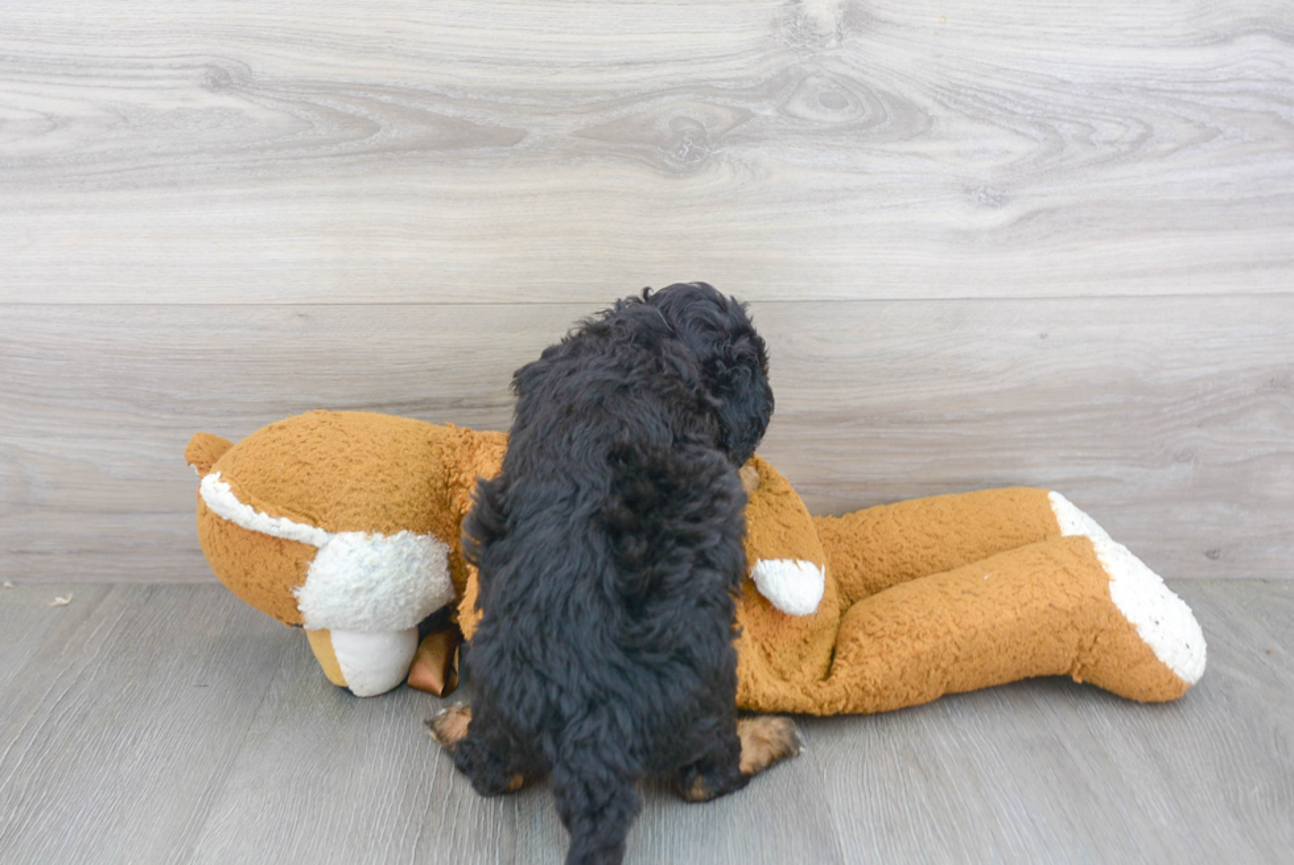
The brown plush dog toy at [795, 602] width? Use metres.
0.179 metres
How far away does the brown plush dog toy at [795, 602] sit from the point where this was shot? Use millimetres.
738 millimetres
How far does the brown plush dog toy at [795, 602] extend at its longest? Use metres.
0.730 metres
